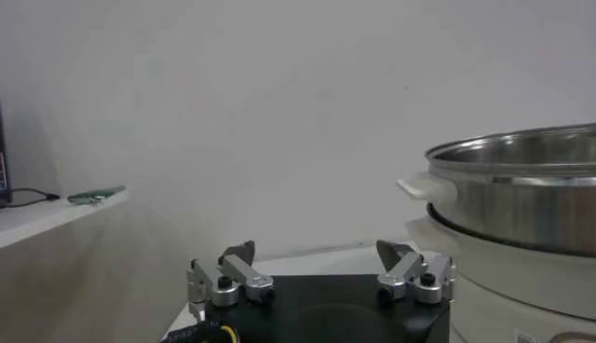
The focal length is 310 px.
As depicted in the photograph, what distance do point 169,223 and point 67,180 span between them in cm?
26.0

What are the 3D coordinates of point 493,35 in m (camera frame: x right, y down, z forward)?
(0.381, -0.274, 0.594)

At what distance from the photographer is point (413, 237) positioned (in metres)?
0.36

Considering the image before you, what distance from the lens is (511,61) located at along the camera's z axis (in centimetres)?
59.8

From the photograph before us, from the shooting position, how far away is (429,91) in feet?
2.03

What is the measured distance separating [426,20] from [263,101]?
1.193 ft

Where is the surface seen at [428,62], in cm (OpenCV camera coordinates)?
(26.2, -22.7, 61.2)

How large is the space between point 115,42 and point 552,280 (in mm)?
815

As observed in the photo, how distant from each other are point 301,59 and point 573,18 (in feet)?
1.70

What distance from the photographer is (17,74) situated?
0.68 m

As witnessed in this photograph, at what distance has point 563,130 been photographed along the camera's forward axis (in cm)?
42.7

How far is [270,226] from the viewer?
695 mm

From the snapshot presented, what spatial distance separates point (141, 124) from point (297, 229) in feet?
1.38

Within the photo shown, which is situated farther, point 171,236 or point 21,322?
point 21,322

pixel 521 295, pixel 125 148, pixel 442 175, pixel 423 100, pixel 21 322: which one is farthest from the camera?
pixel 21 322

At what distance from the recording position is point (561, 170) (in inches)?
9.19

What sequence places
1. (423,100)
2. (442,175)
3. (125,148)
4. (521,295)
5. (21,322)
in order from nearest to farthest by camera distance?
(521,295) → (442,175) → (423,100) → (125,148) → (21,322)

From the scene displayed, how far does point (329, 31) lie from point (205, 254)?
561 millimetres

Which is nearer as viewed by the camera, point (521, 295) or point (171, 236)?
point (521, 295)

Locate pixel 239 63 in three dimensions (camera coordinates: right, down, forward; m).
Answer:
(-0.122, -0.235, 0.642)

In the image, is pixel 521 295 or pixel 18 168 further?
pixel 18 168

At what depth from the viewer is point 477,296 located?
311 millimetres

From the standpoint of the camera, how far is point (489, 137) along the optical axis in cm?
45.4
